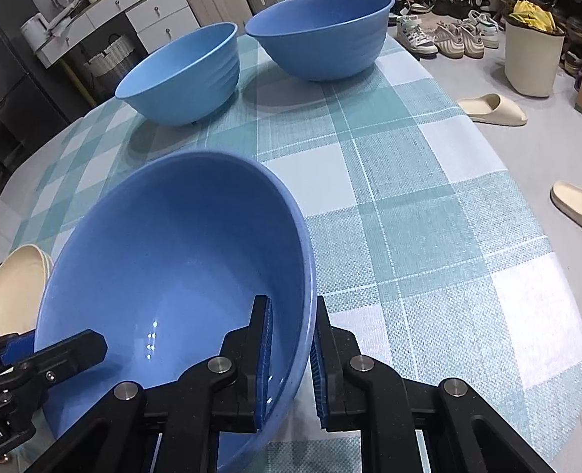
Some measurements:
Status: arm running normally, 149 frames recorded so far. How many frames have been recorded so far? 149 frames
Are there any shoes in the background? Yes, there are
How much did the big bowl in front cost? Can't tell from the photo
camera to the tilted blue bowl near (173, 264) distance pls 18.9 cm
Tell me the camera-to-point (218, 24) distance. 32.2 cm
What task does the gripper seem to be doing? Handling a blue bowl
